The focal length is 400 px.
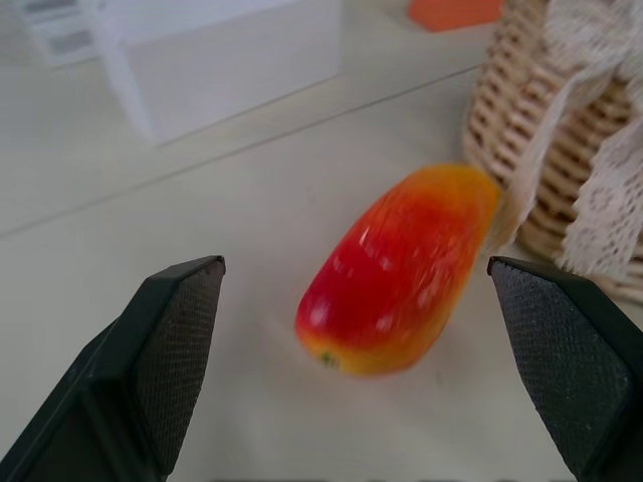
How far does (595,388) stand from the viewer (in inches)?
2.47

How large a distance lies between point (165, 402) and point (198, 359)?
16mm

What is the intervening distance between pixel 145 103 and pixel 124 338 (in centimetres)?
22.7

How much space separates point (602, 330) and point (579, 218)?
0.118m

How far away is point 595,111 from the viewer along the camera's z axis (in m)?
0.146

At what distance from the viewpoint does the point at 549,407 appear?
76 millimetres

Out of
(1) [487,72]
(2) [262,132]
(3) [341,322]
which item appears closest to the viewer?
(3) [341,322]

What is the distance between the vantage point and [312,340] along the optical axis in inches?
5.45

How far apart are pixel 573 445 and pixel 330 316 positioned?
78 mm

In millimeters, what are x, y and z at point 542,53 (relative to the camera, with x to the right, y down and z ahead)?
(88, -76, 158)

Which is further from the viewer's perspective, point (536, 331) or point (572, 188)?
point (572, 188)

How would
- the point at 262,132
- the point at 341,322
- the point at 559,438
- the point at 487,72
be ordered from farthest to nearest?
the point at 262,132 > the point at 487,72 > the point at 341,322 > the point at 559,438

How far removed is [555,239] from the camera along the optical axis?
179mm

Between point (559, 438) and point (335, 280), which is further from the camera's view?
point (335, 280)

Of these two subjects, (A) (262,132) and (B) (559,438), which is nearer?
(B) (559,438)

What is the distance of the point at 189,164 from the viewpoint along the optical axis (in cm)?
25.6

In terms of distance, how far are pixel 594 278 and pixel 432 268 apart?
9.0cm

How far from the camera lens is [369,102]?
298 millimetres

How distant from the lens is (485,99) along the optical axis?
20.7 cm

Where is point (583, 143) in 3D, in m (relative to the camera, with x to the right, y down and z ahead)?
(0.102, -0.039, 0.154)

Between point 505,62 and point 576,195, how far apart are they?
0.238 feet

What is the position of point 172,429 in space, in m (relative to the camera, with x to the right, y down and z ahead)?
(-0.027, 0.033, 0.069)

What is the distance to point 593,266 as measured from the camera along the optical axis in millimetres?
170
